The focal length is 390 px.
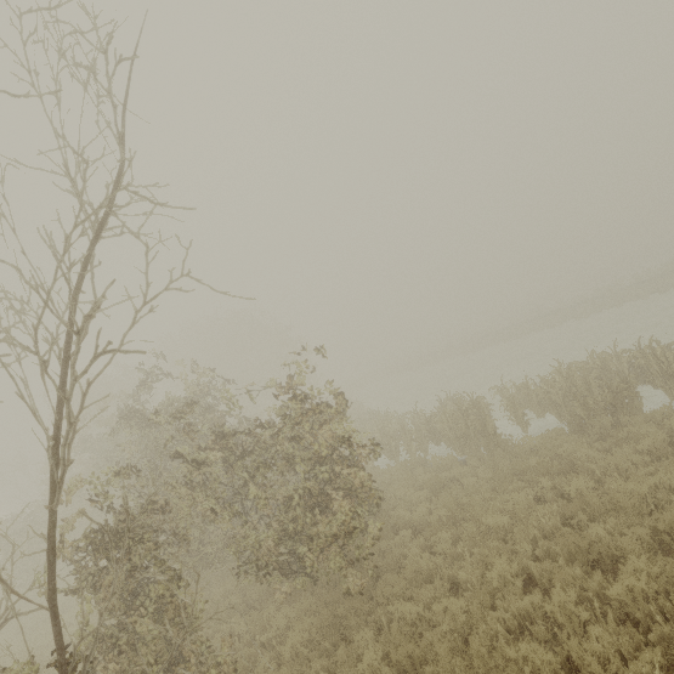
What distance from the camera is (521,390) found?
1537 cm

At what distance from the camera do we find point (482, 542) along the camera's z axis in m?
8.37

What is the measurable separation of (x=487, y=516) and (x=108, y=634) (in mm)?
7477

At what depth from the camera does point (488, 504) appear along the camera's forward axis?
9.74 metres

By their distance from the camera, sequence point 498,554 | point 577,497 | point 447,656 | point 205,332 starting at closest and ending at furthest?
point 447,656 < point 498,554 < point 577,497 < point 205,332

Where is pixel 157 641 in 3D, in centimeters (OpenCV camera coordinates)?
(-269, 457, 571)

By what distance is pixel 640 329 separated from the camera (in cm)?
2456

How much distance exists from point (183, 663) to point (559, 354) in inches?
1102

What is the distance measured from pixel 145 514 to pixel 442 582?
5.59 m

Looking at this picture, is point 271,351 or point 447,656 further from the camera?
point 271,351

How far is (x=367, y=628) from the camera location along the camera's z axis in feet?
23.6

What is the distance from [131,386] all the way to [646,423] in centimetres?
3448

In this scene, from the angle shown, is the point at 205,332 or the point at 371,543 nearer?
the point at 371,543

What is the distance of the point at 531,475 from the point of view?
32.0 feet

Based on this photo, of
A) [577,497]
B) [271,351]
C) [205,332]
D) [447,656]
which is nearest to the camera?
[447,656]

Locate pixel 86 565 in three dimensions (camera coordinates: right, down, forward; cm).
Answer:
(-420, 384, 637)

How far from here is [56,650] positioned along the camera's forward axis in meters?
3.58

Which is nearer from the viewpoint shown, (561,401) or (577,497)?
(577,497)

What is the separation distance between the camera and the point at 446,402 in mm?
18492

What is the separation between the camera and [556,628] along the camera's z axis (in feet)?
18.3

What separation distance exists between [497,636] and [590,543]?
2.43 meters
